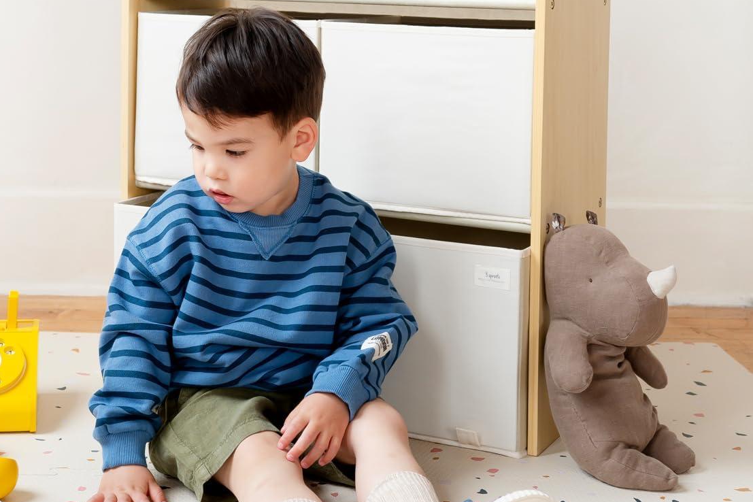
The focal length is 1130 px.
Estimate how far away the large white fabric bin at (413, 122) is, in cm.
138.4
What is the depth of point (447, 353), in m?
1.389
